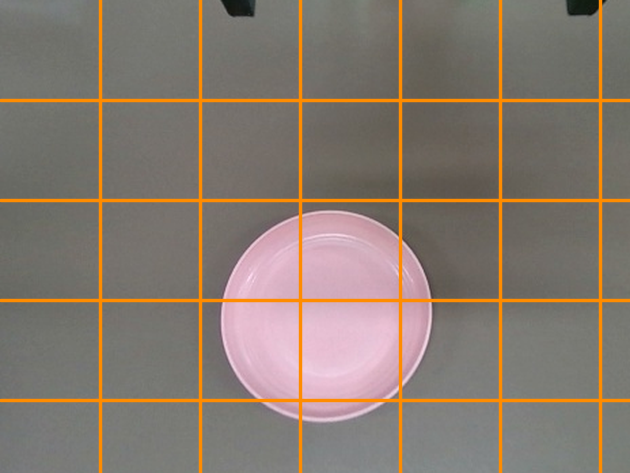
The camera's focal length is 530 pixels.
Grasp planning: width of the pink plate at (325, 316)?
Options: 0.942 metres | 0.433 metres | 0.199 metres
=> 0.199 metres
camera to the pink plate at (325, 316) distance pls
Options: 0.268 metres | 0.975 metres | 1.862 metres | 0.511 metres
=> 0.511 metres
